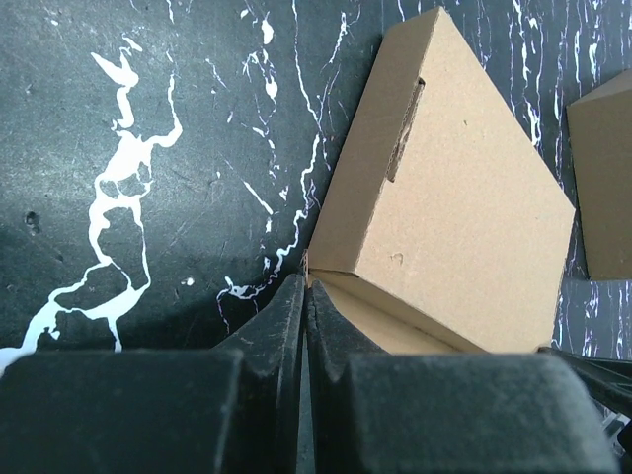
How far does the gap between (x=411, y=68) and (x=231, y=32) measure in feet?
0.25

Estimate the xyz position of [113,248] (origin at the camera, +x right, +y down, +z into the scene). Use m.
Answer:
(-0.060, 0.003, 0.118)

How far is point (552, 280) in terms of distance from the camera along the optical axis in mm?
257

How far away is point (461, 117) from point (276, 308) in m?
0.13

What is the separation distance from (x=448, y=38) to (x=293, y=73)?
2.95 inches

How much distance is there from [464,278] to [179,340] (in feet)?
0.43

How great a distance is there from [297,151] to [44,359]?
13.9 cm

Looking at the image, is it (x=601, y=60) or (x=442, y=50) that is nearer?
(x=442, y=50)

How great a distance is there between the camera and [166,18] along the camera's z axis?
5.02 inches

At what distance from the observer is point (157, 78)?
126mm

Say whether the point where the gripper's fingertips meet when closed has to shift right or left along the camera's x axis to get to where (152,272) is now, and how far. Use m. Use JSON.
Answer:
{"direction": "left", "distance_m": 0.049}

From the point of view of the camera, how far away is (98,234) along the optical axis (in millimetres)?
115

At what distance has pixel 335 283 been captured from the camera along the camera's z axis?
0.16m

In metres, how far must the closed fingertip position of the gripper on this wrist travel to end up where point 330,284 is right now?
0.02

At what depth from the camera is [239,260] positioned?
146 millimetres

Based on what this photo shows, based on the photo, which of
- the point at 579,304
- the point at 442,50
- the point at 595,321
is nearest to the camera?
the point at 442,50

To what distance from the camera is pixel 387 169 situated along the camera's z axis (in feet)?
0.49

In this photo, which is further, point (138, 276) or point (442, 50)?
point (442, 50)

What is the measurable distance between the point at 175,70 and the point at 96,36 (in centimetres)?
2.4

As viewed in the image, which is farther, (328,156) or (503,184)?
(503,184)

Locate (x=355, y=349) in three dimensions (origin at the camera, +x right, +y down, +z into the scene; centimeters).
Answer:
(1.0, 2.3, 8.3)

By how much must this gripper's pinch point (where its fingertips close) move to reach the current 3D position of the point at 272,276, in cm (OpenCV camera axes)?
(-1.3, -0.4, 0.6)

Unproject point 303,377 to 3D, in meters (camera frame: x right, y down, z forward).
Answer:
(-0.002, 0.059, 0.164)

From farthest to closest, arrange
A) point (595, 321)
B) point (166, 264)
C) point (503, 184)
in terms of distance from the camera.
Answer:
point (595, 321)
point (503, 184)
point (166, 264)

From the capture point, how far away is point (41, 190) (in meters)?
0.11

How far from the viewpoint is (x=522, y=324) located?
0.23m

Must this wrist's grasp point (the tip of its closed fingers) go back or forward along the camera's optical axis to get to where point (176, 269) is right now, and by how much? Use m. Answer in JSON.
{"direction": "back", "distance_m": 0.019}
